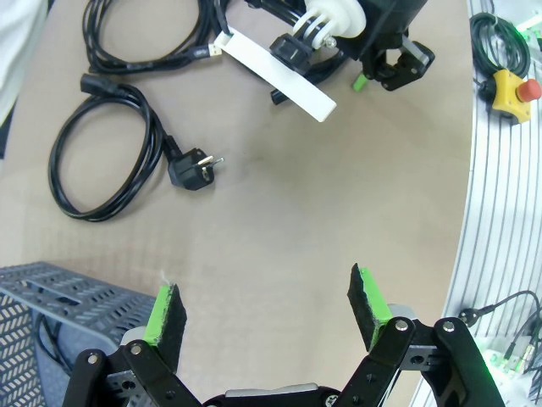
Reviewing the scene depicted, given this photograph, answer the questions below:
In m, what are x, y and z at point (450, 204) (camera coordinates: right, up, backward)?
(0.199, 0.004, -0.305)

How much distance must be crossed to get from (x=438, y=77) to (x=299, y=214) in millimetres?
232

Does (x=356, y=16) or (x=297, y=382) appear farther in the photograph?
(x=297, y=382)

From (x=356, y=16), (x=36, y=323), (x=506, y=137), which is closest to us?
(x=356, y=16)

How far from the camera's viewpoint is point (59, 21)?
0.993 feet

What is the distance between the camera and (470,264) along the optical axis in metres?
0.45

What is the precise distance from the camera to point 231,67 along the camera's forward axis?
0.996 ft

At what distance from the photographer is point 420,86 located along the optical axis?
0.993 ft

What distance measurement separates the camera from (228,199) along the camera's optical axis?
0.31m

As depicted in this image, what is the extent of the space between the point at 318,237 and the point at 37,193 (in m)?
0.35

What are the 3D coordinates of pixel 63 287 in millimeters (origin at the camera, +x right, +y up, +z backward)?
(-207, -79, -249)

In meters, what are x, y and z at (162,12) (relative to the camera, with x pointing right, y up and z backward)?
(-0.133, 0.236, -0.302)

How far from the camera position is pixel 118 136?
1.004 ft

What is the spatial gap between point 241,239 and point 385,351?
235 mm

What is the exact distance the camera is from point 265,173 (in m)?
0.31

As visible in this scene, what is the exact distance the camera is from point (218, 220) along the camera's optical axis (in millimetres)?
307

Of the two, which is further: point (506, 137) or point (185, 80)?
point (506, 137)

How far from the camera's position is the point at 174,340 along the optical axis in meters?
0.11

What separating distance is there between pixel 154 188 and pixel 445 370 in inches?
11.78

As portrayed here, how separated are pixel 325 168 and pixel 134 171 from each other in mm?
193

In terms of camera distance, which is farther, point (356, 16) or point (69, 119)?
point (69, 119)

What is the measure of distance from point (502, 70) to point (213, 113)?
1.631ft

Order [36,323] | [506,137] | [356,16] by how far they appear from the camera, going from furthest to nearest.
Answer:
[506,137] > [36,323] > [356,16]
